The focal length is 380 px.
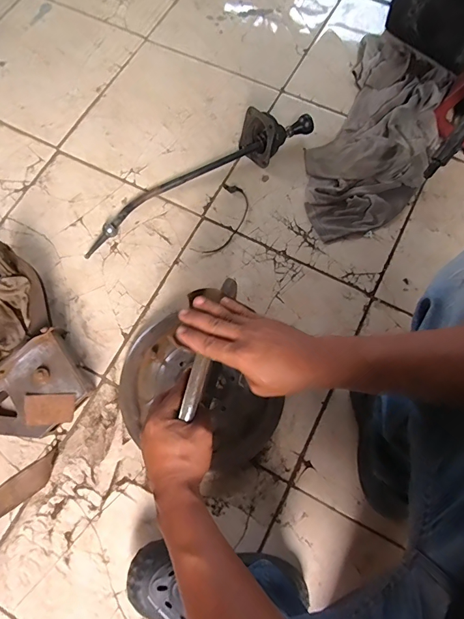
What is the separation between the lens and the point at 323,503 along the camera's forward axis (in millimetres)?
662

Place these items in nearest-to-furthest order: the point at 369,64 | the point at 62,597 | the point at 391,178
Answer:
the point at 62,597 → the point at 391,178 → the point at 369,64

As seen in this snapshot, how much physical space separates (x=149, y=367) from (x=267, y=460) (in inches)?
10.91

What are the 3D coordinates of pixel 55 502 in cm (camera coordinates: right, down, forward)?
(-31.8, 34.8, 68.4)

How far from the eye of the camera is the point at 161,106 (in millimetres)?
931

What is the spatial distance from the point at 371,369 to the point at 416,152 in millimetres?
679

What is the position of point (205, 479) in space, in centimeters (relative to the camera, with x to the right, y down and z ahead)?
(-4.7, 30.4, 67.8)

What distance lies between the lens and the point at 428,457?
0.397 metres

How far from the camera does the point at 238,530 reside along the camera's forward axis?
2.137 ft

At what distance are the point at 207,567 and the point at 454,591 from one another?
0.223 meters

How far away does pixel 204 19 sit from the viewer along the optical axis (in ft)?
3.259

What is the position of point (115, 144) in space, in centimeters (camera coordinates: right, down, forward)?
(-27.6, -39.1, 90.2)

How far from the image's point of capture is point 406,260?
2.612ft

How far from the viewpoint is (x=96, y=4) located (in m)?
1.000

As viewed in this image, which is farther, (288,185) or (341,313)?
(288,185)

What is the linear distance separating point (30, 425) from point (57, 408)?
0.175 ft

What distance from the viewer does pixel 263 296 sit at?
2.588 feet

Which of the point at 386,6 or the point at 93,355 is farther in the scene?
the point at 386,6

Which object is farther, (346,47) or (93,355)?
(346,47)

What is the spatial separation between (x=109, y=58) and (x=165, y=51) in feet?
0.470

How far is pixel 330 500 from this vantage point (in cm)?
66.4

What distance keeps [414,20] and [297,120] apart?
39.3 centimetres

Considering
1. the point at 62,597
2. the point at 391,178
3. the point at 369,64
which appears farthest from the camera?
the point at 369,64
